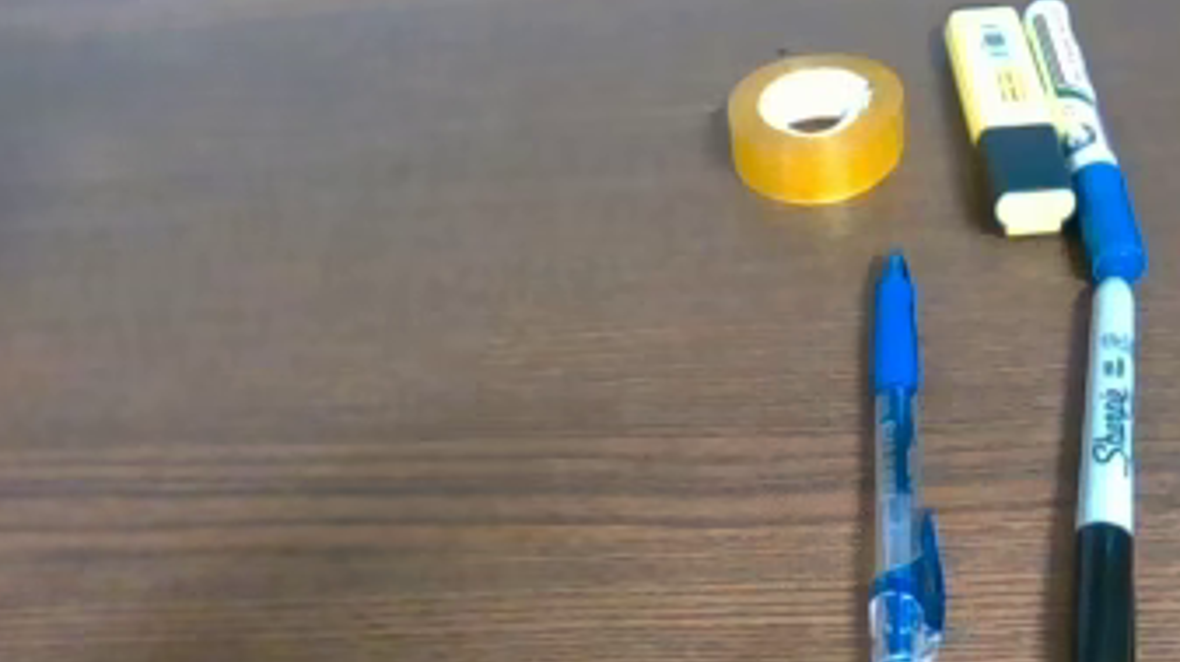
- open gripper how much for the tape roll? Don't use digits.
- Five centimetres
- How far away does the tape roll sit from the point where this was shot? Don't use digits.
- Thirty-five centimetres
